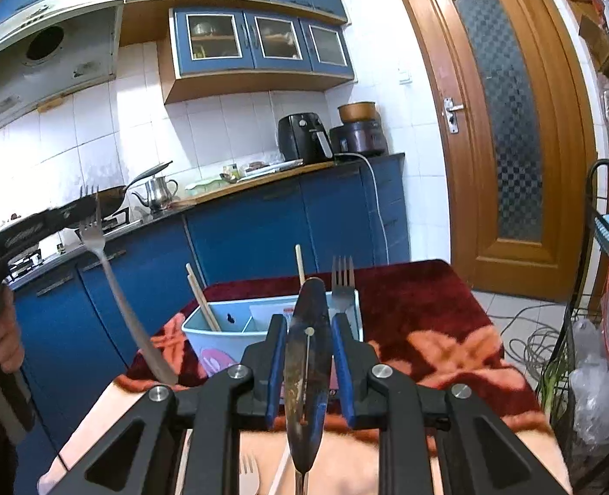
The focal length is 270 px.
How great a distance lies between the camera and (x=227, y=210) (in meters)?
0.846

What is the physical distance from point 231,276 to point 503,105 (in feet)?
4.572

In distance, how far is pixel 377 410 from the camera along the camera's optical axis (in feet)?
0.217

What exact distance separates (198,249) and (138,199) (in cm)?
54.0

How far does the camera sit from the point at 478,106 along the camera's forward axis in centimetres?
91.6

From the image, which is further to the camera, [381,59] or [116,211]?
[381,59]

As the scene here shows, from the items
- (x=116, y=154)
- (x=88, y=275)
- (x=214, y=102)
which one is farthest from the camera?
(x=214, y=102)

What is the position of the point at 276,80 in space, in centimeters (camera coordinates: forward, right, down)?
(122.8, -15.1, -90.5)

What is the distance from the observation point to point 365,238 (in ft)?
4.312

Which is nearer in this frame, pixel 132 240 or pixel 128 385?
pixel 128 385

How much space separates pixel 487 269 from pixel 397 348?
121.9cm

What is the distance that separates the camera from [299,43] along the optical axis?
1.125 meters

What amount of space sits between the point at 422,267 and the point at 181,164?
3.859 ft

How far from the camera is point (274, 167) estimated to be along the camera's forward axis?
1.085m

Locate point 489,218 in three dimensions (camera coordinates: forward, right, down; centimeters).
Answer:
(109.8, 92.9, -15.0)

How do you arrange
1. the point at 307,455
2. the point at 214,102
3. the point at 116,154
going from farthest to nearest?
the point at 214,102 > the point at 116,154 > the point at 307,455

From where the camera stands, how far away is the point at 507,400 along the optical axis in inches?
6.88

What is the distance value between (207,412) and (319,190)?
1070 millimetres

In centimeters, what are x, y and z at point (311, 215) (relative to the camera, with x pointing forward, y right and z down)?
(107.5, 2.8, -12.8)

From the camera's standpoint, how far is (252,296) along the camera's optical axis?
1.740 feet

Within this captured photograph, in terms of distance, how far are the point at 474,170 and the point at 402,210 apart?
531 mm

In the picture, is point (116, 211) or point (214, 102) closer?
point (116, 211)

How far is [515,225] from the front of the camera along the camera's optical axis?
100.5cm
